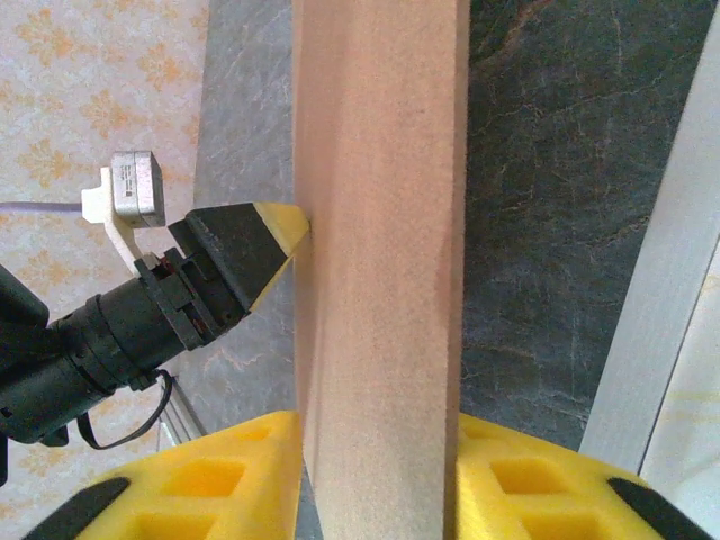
Measured from the camera, the farther of the spot at (270,486) and the spot at (582,146) is the spot at (582,146).
The picture puts the spot at (108,171) at a depth of 10.3 inches.
Taking depth into account, the spot at (609,45) and the spot at (632,267) are 3.4 inches apart.
